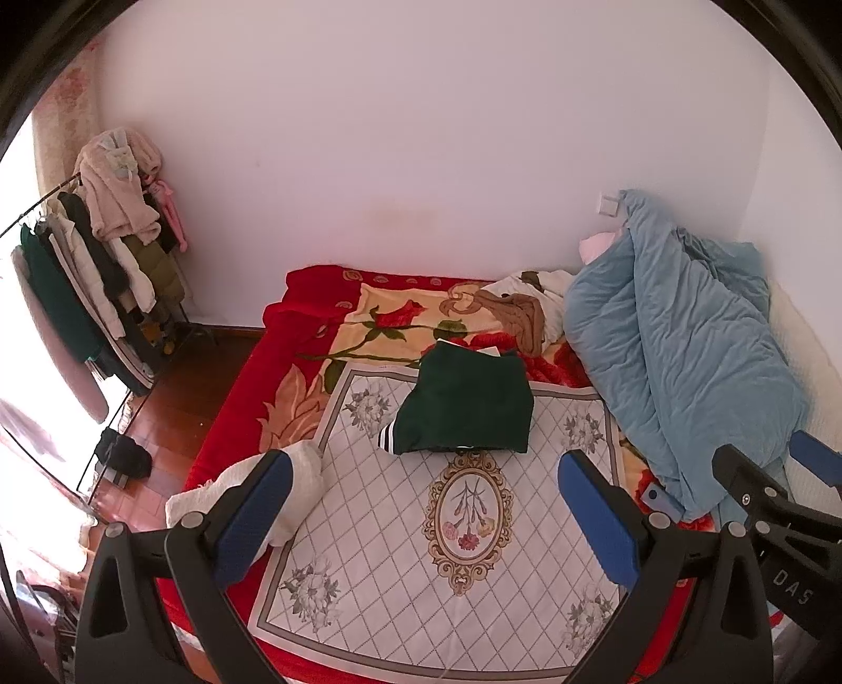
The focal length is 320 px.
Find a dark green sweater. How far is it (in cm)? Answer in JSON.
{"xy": [466, 402], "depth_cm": 68.0}
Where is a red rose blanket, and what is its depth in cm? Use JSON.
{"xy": [389, 315], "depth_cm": 103.5}
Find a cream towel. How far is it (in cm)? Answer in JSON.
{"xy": [302, 483], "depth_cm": 57.7}
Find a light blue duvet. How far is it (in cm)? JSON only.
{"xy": [684, 358], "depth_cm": 62.7}
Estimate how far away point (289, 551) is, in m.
0.55
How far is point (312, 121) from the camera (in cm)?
85.4
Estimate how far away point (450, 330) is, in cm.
104.8
